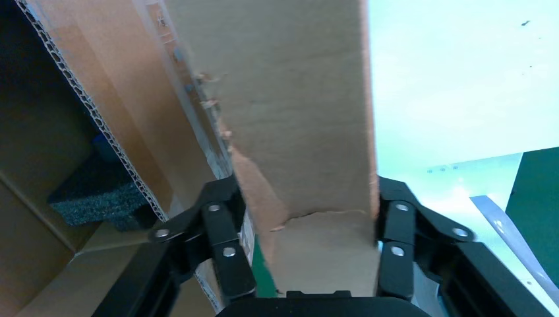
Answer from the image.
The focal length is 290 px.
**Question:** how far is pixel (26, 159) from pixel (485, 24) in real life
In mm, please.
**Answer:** 564 mm

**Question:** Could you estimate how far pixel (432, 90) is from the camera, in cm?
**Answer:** 34.2 cm

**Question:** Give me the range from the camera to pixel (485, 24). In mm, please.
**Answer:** 300 mm

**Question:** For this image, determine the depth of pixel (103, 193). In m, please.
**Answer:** 0.365 m

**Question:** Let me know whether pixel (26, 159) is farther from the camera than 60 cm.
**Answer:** no

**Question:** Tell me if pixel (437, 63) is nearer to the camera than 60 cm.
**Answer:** yes

